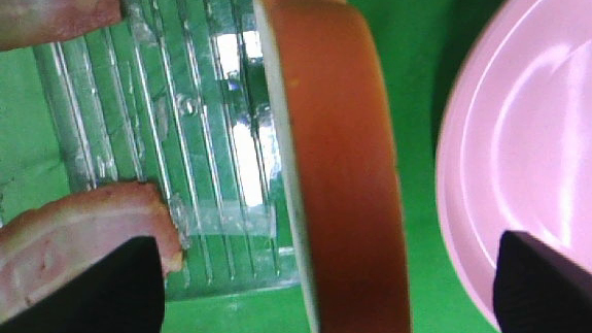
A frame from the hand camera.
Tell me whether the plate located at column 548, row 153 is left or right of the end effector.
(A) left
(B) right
B
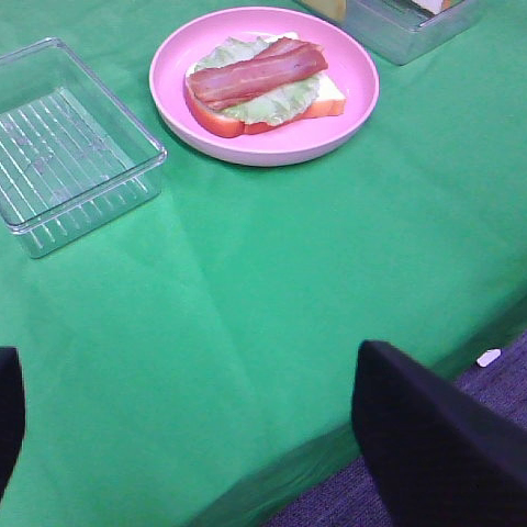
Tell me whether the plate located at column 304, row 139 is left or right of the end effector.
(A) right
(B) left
A
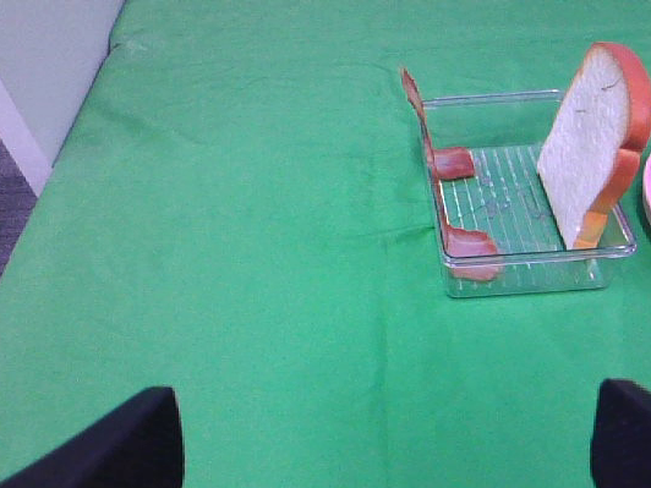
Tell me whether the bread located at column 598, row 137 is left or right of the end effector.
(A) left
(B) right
B
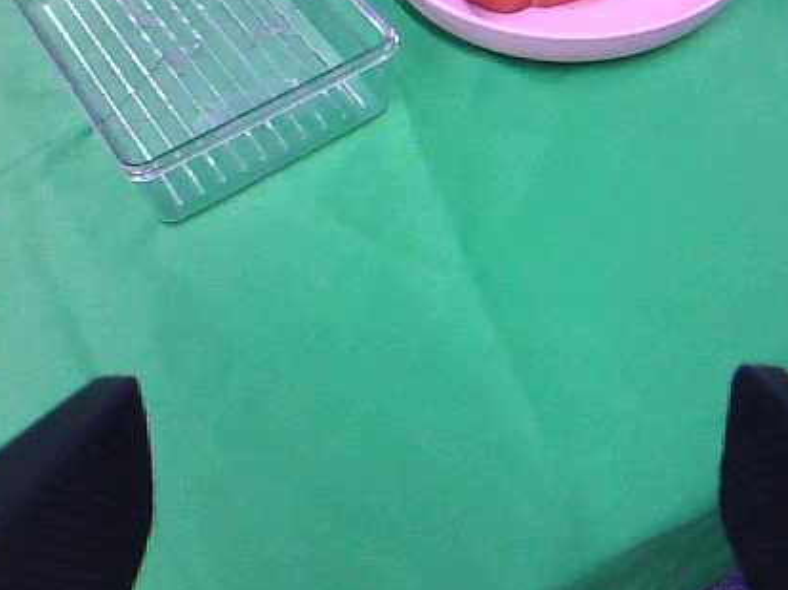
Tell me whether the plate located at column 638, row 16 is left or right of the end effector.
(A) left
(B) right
B
